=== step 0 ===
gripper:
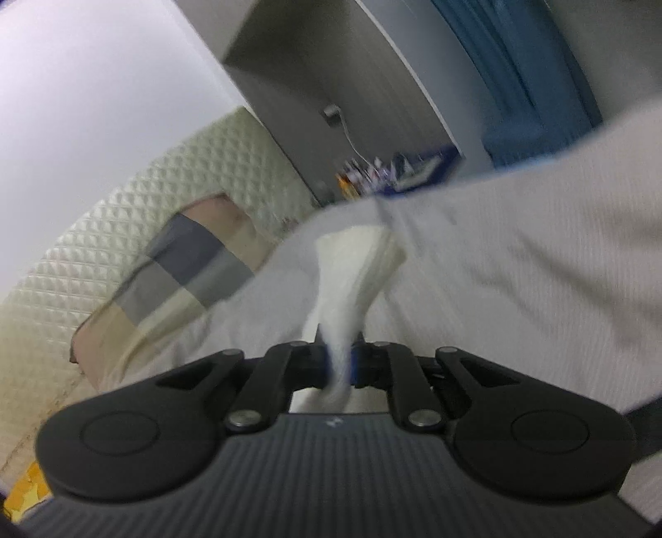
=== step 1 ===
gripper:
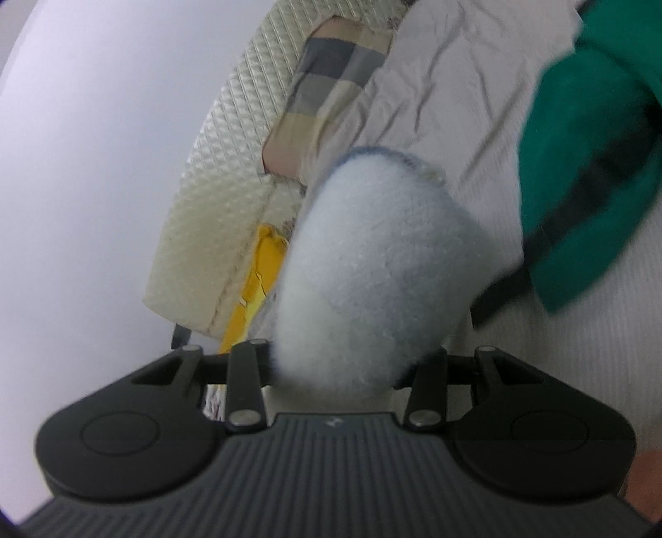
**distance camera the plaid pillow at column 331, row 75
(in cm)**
About 94.4 cm.

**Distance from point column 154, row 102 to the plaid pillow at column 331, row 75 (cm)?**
About 74.9 cm.

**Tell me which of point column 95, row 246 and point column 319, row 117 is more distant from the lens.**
Point column 95, row 246.

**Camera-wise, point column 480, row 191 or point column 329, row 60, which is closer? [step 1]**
Point column 480, row 191.

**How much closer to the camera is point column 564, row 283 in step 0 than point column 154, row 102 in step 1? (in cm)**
83.4 cm.

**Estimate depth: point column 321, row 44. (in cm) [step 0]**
About 105.7 cm.

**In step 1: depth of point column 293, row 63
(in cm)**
About 99.5 cm.

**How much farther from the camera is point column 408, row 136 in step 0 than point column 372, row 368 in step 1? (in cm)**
106.3 cm.

